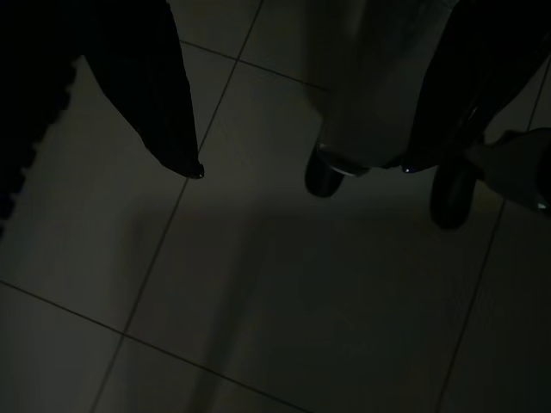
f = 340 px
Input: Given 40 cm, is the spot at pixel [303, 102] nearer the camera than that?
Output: No.
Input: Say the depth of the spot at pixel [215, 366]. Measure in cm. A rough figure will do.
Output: 67 cm.
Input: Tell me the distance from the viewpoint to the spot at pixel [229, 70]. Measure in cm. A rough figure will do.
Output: 71 cm.
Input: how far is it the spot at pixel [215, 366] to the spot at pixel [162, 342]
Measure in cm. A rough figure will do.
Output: 12 cm.
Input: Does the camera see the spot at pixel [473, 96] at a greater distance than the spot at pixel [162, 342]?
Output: No.
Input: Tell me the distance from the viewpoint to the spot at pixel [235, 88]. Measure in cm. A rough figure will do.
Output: 70 cm.
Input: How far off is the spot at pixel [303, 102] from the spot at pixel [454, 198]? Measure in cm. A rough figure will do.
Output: 34 cm.
